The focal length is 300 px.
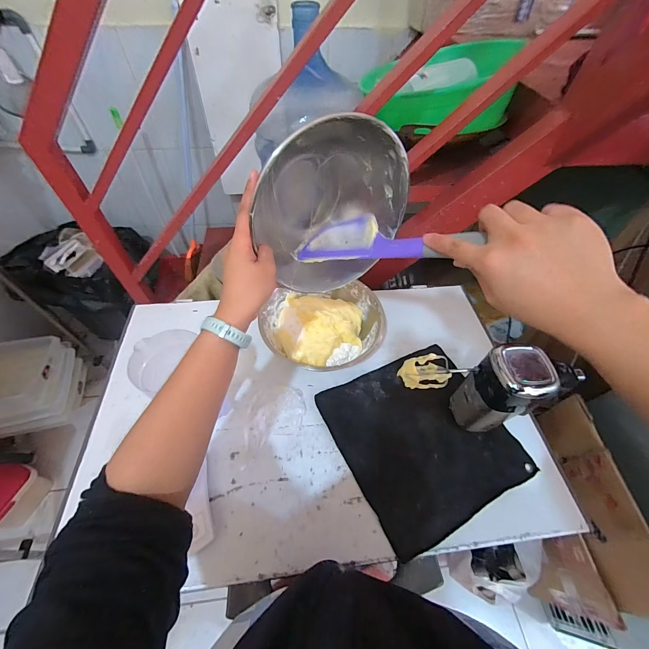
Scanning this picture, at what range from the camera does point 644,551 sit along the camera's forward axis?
2.042 feet

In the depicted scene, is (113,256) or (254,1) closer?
(113,256)

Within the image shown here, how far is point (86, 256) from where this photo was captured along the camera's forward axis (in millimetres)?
1195

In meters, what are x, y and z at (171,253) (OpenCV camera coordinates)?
(-0.818, -0.381, 1.576)

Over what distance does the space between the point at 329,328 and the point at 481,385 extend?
276 millimetres

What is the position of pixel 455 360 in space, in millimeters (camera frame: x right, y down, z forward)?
(276, 75, 622)

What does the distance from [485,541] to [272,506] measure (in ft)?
1.081

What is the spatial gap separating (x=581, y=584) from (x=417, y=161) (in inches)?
43.05

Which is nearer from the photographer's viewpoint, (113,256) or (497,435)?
(497,435)

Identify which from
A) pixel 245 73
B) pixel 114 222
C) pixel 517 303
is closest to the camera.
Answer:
pixel 517 303

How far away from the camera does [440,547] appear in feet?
1.441

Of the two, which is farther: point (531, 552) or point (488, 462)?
point (531, 552)

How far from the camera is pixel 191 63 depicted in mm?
1070

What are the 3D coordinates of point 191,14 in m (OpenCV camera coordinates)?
(-0.186, -0.434, 0.414)

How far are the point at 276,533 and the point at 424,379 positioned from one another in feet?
1.052

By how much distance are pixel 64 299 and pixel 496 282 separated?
1552 millimetres

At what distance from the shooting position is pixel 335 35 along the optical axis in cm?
107.4

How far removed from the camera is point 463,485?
0.486m

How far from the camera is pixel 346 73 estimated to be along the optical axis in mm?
1158

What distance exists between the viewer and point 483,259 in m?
0.246

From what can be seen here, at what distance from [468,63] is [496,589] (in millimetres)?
1277

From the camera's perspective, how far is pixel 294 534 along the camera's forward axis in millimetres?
444

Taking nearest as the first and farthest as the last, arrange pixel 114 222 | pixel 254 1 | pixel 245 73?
pixel 254 1 → pixel 245 73 → pixel 114 222
